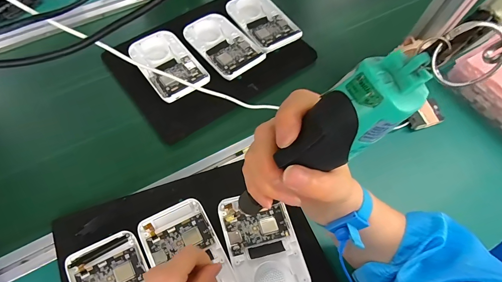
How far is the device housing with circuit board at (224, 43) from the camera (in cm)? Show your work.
Edges: (199, 18), (249, 69)
Physical size ≈ 13.6 cm
Size in the image = √((249 - 199)² + (69 - 18)²) = 71 px
Focal length ≈ 290 px
Depth = focal length × physical size / size in the image = 290 × 13.6 / 71 = 55.5 cm
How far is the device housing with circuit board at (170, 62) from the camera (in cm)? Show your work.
Edges: (146, 36), (190, 93)
Physical size ≈ 13.2 cm
Size in the image = √((190 - 146)² + (93 - 36)²) = 72 px
Depth = focal length × physical size / size in the image = 290 × 13.2 / 72 = 53.2 cm
